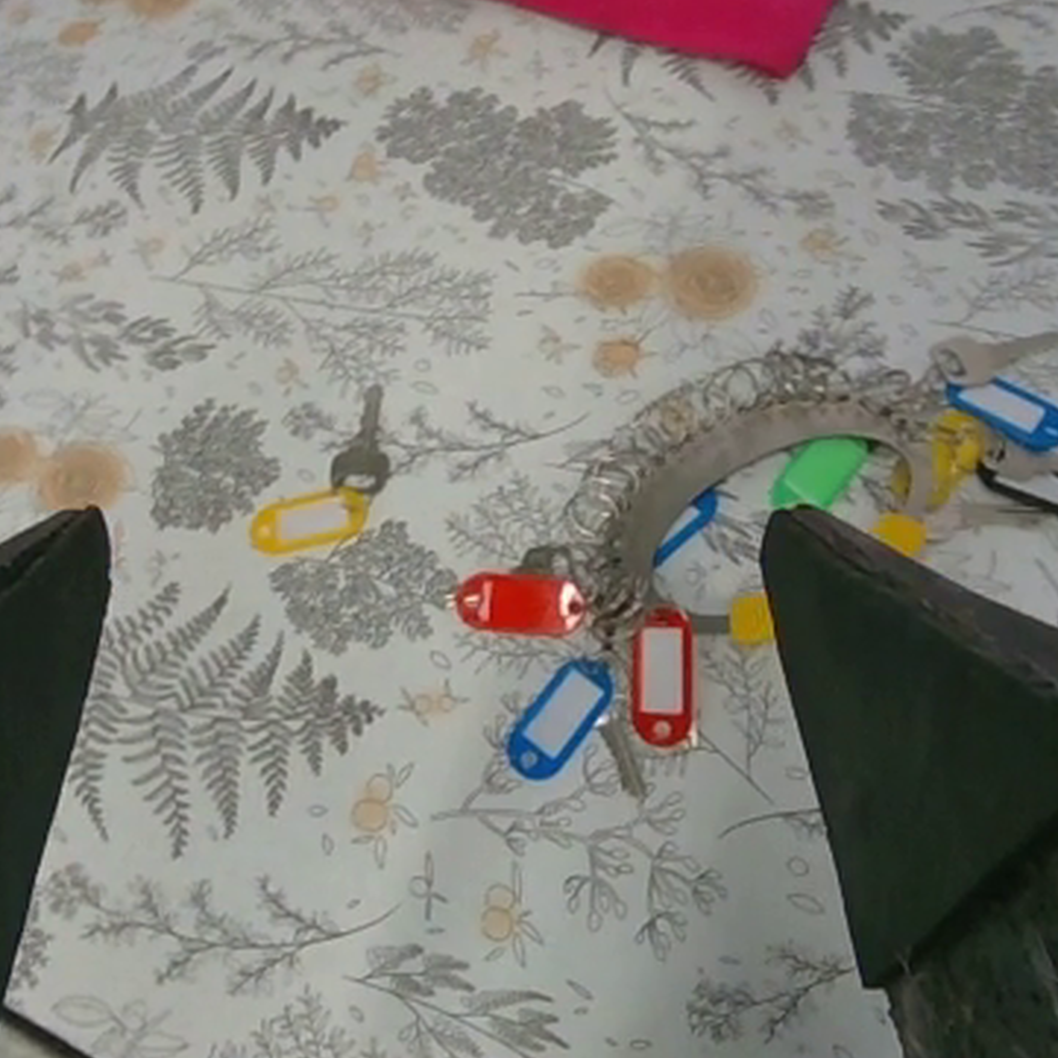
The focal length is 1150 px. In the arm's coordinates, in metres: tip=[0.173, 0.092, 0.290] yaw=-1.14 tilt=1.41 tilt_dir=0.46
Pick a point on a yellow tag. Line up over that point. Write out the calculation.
Yellow tag: at (742, 631)
Going straight down, the gripper lands at: (576, 855)
Gap right in the picture ≈ 0.065 m
Gap up in the picture ≈ 0.076 m
Picture right, in the arm's axes = (cos(yaw), sin(yaw)) = (cos(-1.14), sin(-1.14)) = (0.418, -0.909)
Picture up, in the arm's axes = (-sin(yaw), cos(yaw)) = (0.909, 0.418)
Move = gap right × picture right + gap up × picture up = 0.065 × (0.418, -0.909) + 0.076 × (0.909, 0.418) = (0.096, -0.027) m
Goal = tip + move = (0.173, 0.092) + (0.096, -0.027) = (0.269, 0.065) m
Length of the move = √(0.096² + (-0.027)²) = 0.100 m
Lined up already (within 0.02 m)? 0.100 ≥ 0.02, so no
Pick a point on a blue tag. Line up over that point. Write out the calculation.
Blue tag: at (581, 690)
Going straight down, the gripper lands at: (576, 855)
Gap right in the picture ≈ 0.005 m
Gap up in the picture ≈ 0.057 m
Picture right, in the arm's axes = (cos(yaw), sin(yaw)) = (cos(-1.14), sin(-1.14)) = (0.418, -0.909)
Picture up, in the arm's axes = (-sin(yaw), cos(yaw)) = (0.909, 0.418)
Move = gap right × picture right + gap up × picture up = 0.005 × (0.418, -0.909) + 0.057 × (0.909, 0.418) = (0.054, 0.019) m
Goal = tip + move = (0.173, 0.092) + (0.054, 0.019) = (0.227, 0.111) m
Length of the move = √(0.054² + 0.019²) = 0.057 m
Lined up already (within 0.02 m)? 0.057 ≥ 0.02, so no
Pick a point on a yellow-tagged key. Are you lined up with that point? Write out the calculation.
Yellow-tagged key: at (320, 517)
Going straight down, the gripper lands at: (576, 855)
Gap right in the picture ≈ -0.096 m
Gap up in the picture ≈ 0.131 m
Picture right, in the arm's axes = (cos(yaw), sin(yaw)) = (cos(-1.14), sin(-1.14)) = (0.418, -0.909)
Picture up, in the arm's axes = (-sin(yaw), cos(yaw)) = (0.909, 0.418)
Move = gap right × picture right + gap up × picture up = -0.096 × (0.418, -0.909) + 0.131 × (0.909, 0.418) = (0.079, 0.142) m
Goal = tip + move = (0.173, 0.092) + (0.079, 0.142) = (0.252, 0.234) m
Length of the move = √(0.079² + 0.142²) = 0.162 m
Lined up (within 0.02 m)? 0.162 ≥ 0.02, so no
